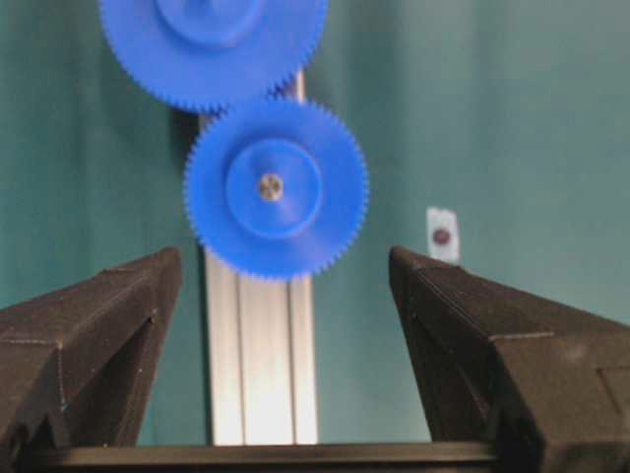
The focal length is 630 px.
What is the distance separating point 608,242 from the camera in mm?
390

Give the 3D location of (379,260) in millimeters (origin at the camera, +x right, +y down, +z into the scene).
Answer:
(48, 18, 395)

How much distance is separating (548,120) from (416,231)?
0.349ft

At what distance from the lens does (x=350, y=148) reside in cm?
33.8

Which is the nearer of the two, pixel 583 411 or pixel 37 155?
pixel 583 411

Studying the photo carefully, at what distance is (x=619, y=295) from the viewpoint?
391mm

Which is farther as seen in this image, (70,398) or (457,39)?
(457,39)

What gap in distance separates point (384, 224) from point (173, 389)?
0.172 m

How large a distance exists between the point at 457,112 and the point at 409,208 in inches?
2.61

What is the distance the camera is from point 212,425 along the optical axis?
0.399 meters

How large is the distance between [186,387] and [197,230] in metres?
0.117

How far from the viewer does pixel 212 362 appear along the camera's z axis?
1.264 feet

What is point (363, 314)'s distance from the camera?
397 millimetres

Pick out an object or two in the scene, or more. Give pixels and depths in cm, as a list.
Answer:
- small gear (277, 188): 31.7 cm

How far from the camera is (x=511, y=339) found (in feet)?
0.325

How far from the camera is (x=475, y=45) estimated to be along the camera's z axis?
38.7 centimetres

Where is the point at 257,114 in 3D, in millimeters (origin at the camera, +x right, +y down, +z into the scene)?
(-25, -64, 340)

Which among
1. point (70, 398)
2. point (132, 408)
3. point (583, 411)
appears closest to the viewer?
point (583, 411)
